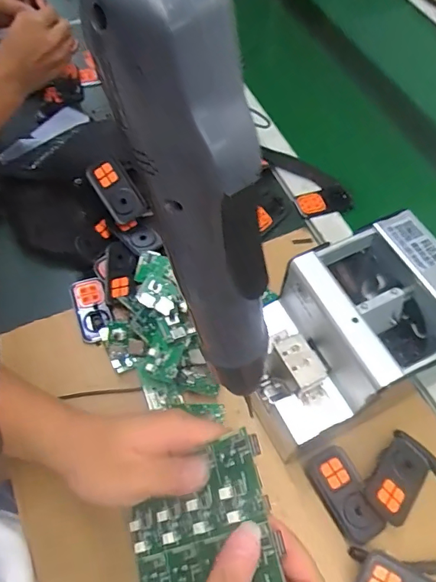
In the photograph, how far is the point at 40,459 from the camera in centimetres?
32.7

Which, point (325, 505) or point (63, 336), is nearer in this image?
point (325, 505)

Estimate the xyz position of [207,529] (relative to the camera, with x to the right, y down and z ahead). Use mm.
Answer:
(-7, 151, 295)

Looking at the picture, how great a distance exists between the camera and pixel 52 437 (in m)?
0.327

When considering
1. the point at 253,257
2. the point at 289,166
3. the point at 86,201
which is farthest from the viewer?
the point at 289,166

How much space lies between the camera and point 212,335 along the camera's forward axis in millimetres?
197

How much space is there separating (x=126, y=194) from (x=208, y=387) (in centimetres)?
22.9

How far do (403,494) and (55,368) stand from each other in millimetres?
346

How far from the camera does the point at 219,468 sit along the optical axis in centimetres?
30.2

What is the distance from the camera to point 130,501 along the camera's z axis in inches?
11.60

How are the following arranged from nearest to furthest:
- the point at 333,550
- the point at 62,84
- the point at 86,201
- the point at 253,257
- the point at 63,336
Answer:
the point at 253,257, the point at 333,550, the point at 63,336, the point at 86,201, the point at 62,84

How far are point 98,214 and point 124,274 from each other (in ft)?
0.290

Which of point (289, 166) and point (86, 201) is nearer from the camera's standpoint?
point (86, 201)

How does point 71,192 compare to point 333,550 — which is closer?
point 333,550

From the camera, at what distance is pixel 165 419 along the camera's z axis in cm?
31.6

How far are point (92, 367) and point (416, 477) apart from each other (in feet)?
1.053

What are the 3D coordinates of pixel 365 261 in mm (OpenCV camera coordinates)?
(138, -27, 433)

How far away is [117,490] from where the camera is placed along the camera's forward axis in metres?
0.292

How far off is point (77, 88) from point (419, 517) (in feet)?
2.363

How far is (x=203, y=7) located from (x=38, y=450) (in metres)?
0.312

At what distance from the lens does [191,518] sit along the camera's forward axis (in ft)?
1.007

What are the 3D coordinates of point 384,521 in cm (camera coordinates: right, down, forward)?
(14.1, 19.5, 39.3)

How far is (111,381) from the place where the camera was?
1.529ft
